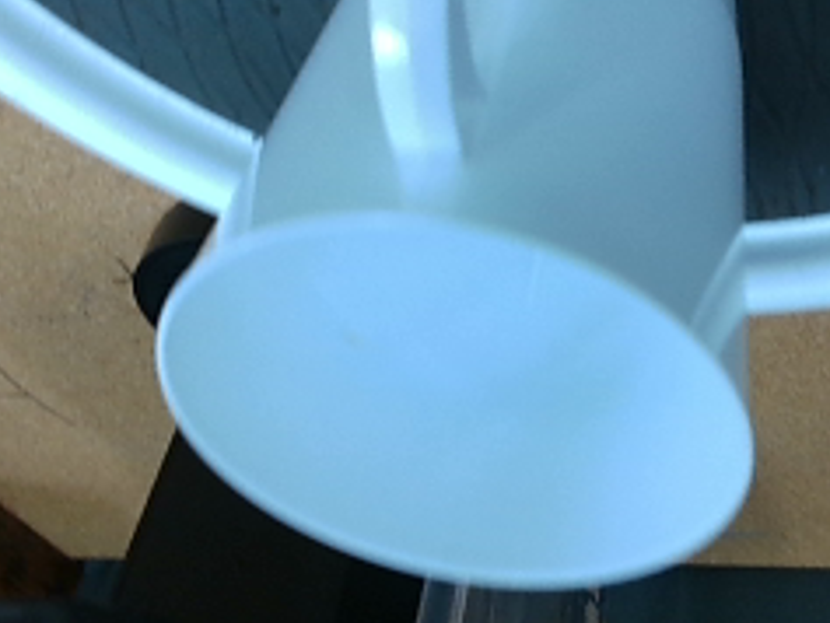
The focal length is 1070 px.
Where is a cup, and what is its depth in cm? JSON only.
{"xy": [534, 400], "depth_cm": 16.2}
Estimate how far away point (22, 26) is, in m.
0.199
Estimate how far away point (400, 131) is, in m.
0.108
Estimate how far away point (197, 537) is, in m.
0.510
